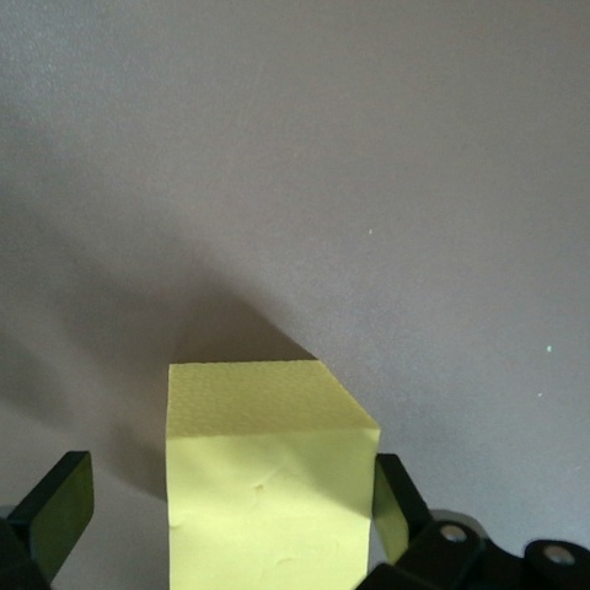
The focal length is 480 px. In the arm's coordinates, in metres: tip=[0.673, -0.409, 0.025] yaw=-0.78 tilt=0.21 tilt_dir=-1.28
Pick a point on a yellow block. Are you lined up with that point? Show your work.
Yellow block: at (271, 492)
Going straight down, the gripper lands at: (232, 480)
Offset right in the image ≈ 0.008 m
Offset up in the image ≈ 0.015 m, after correcting for the viewing angle (in raw pixels, the point is below the landing spot)
Image right, in the arm's axes = (cos(yaw), sin(yaw)) = (cos(-0.78), sin(-0.78)) = (0.711, -0.703)
Image up, in the arm's axes = (-sin(yaw), cos(yaw)) = (0.703, 0.711)
Move = offset right × image right + offset up × image up = 0.008 × (0.711, -0.703) + 0.015 × (0.703, 0.711) = (0.016, 0.005) m
Target = tip + move = (0.673, -0.409) + (0.016, 0.005) = (0.689, -0.404) m
Distance to move = √(0.016² + 0.005²) = 0.017 m
Lined up (within 0.02 m)? 0.017 < 0.02, so yes
